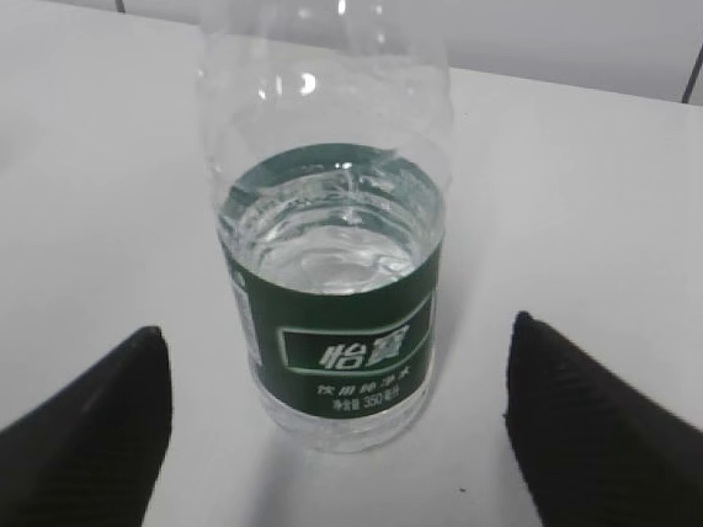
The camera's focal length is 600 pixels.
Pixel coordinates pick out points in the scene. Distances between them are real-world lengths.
The spot at pixel (x=542, y=118) lies at a distance from the spot at pixel (x=234, y=330) of about 22 centimeters.
Between the spot at pixel (x=553, y=84) and the spot at pixel (x=234, y=330), the object deeper in the scene is the spot at pixel (x=553, y=84).
The picture puts the spot at pixel (x=542, y=118) at a depth of 35 centimeters.
The camera depth at the spot at pixel (x=292, y=521) is 19 centimeters.
Of the two, the spot at pixel (x=186, y=257) and the spot at pixel (x=457, y=443), the one nearest the camera is the spot at pixel (x=457, y=443).
The camera is separated from the spot at pixel (x=174, y=92) by 38 centimeters.
Straight-line distance, the spot at pixel (x=186, y=257) to the spot at pixel (x=553, y=84): 25 centimeters.
The segment joining the spot at pixel (x=457, y=443) and the spot at pixel (x=174, y=92) has a length of 29 centimeters.
